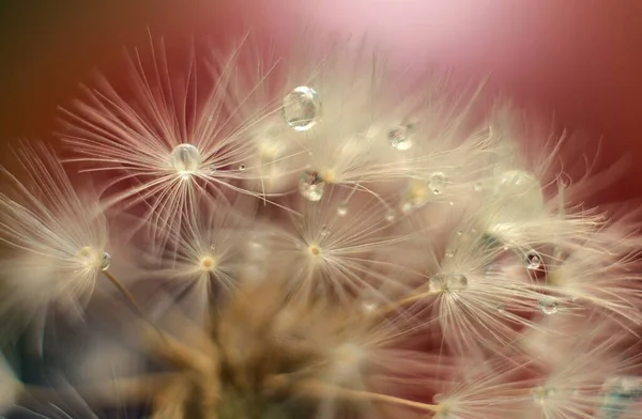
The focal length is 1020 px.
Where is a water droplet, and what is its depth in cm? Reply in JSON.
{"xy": [301, 108], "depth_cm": 5.3}
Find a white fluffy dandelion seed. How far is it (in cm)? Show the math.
Location: (164, 138)
Edges: (65, 112), (260, 174)
Size in pixels = sqrt((260 - 65)^2 + (174 - 112)^2) = 205 px
True size: about 1.1 cm
Depth = focal length * true size / size in pixels = 1020 * 1.1 / 205 = 5.5 cm
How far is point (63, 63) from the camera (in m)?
0.062
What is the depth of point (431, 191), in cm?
5.7
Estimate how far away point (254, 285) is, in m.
0.055
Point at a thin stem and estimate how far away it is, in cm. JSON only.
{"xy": [362, 396], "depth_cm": 5.6}
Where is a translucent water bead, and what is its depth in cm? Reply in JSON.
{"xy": [518, 197], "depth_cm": 5.7}
